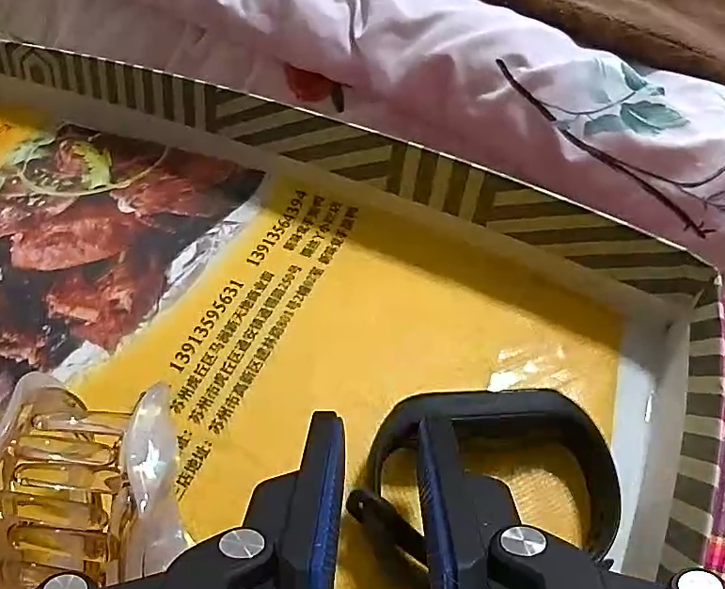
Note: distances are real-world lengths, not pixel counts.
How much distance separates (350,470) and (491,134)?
31.9 cm

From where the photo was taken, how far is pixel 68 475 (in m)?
0.089

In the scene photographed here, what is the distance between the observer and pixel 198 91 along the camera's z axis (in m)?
0.191

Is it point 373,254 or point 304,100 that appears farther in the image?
point 304,100

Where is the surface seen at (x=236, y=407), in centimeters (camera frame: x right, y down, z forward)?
(-3.4, 3.0, 15.1)

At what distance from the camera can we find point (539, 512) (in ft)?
0.452

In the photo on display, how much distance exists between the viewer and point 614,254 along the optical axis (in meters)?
0.162

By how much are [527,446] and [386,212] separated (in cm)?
8.8

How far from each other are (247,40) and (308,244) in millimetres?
357

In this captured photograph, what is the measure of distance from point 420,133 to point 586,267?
0.291 metres

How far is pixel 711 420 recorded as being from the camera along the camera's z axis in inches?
4.76

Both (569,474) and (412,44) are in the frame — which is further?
(412,44)

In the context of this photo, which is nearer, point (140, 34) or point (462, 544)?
point (462, 544)

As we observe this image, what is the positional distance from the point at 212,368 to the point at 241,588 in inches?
3.61

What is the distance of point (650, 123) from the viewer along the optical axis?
35.7cm

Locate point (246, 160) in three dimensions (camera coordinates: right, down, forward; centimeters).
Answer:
(-4.2, -4.8, 20.2)

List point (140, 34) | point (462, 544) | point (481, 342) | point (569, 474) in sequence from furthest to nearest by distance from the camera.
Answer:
point (140, 34)
point (481, 342)
point (569, 474)
point (462, 544)

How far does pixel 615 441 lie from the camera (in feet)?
0.493

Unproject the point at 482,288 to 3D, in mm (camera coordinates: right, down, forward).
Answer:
(38, -2, 180)

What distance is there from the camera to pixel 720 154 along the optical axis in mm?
335

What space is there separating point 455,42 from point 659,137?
0.162 meters

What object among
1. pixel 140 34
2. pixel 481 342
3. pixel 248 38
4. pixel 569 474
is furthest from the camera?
pixel 140 34

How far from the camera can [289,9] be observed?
17.25 inches
